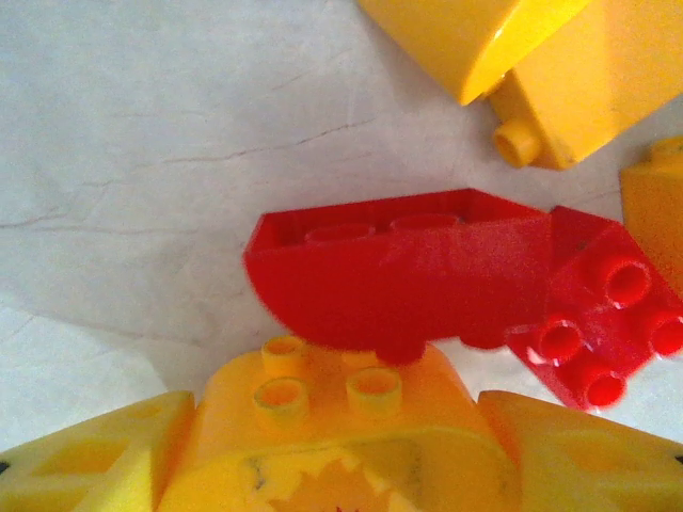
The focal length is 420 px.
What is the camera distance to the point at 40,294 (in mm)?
92

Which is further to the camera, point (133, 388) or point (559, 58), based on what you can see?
point (133, 388)

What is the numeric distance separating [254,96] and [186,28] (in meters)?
0.017

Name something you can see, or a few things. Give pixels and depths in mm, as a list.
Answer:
- table (128, 160): 85 mm
- yellow rounded brick (332, 411): 75 mm
- red brick (404, 272): 64 mm

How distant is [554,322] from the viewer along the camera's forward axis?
7.9 centimetres

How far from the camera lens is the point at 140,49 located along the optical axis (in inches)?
3.15

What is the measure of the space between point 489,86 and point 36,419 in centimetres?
12.4

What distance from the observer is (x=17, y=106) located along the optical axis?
0.265 ft

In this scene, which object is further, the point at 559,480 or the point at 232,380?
the point at 232,380

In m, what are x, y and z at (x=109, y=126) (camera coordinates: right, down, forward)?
(-0.045, -0.026, 0.083)

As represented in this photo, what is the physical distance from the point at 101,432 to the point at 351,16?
0.293 ft

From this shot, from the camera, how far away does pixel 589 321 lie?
0.082 m

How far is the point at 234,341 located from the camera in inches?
3.89

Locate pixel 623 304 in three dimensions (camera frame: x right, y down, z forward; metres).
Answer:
(0.054, 0.009, 0.078)

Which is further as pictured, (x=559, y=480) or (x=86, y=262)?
(x=86, y=262)

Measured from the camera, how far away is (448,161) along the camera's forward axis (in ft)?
0.298

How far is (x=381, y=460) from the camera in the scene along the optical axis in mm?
72

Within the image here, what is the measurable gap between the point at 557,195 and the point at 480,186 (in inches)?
0.74
